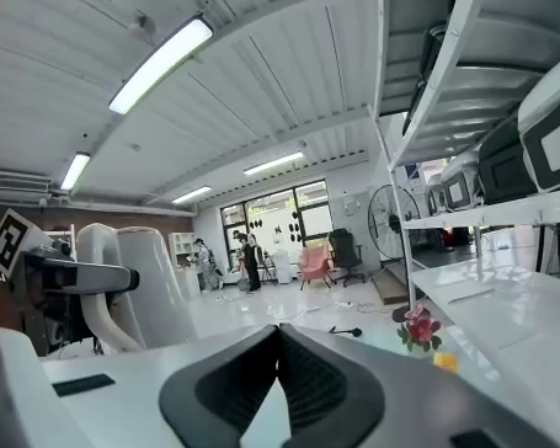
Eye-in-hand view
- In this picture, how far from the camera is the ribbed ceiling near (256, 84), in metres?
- Estimated at 1.951 m.
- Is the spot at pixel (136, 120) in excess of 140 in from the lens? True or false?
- false
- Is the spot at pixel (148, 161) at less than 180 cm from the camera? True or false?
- false
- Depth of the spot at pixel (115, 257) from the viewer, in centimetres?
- Roughly 22.1 cm.
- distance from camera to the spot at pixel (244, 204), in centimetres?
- I'd estimate 492.0 cm.
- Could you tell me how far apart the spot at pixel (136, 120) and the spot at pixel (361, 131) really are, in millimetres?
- I'd say 3786 mm.
